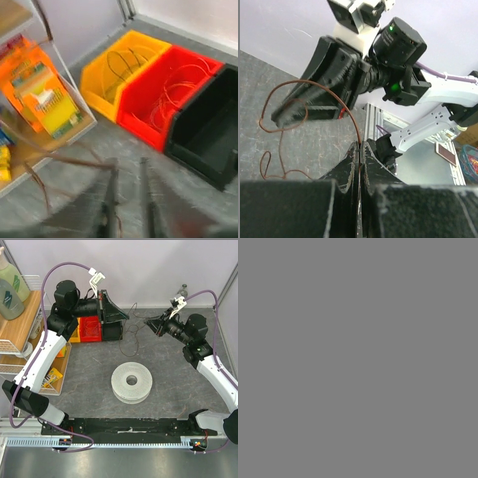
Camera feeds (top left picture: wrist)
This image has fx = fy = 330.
From where this photo was taken, how far away is pixel (x=196, y=2)? A rough figure will do. Write numbers in words.
Seventy-two centimetres.
please estimate depth for the red bin at (x=172, y=88)
A rough figure will do. Write numbers in words.
Sixty-six centimetres.
how far away is the black bin at (x=228, y=122) from pixel (x=44, y=151)
A rough figure will do. Write numbers in words.
Thirty-five centimetres.
Could you figure out which of pixel (x=188, y=30) and the black bin at (x=228, y=122) is farther away?
Pixel (x=188, y=30).
